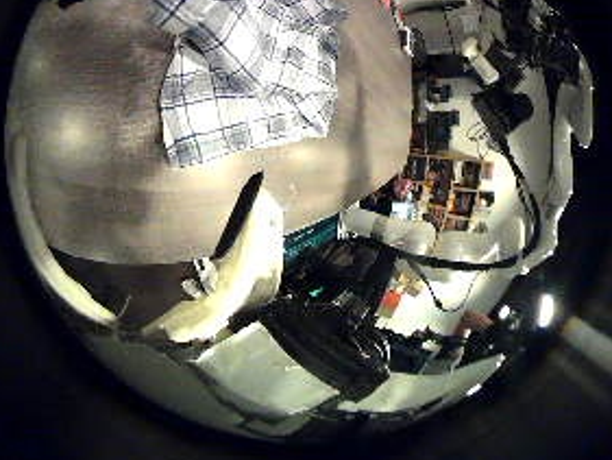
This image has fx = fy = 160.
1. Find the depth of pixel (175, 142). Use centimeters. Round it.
~11 cm
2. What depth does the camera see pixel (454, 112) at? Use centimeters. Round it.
~128 cm
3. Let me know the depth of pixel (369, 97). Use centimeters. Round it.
~34 cm
